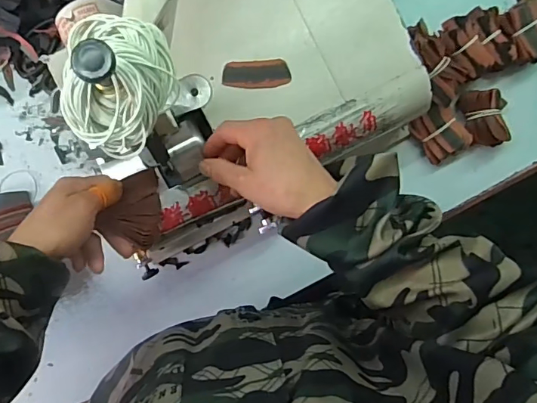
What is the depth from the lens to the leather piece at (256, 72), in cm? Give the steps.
Edges: (221, 77), (291, 73)
True size across the line of sight ≈ 7.0 cm
Size in pixels = sqrt((291 - 221)^2 + (77 - 73)^2) = 70 px
Focal length ≈ 470 px
Distance from the camera = focal length * true size / size in pixels = 470 * 7.0 / 70 = 47.0 cm
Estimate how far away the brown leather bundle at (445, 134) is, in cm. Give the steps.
Edges: (432, 104), (463, 150)
True size across the line of sight ≈ 7.1 cm
Size in pixels = sqrt((463 - 432)^2 + (150 - 104)^2) = 55 px
Distance from the camera = focal length * true size / size in pixels = 470 * 7.1 / 55 = 60.7 cm
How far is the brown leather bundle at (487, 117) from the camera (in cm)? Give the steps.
Edges: (492, 88), (492, 147)
True size across the line of sight ≈ 7.6 cm
Size in pixels = 147 - 88 = 59 px
Distance from the camera = focal length * true size / size in pixels = 470 * 7.6 / 59 = 60.5 cm
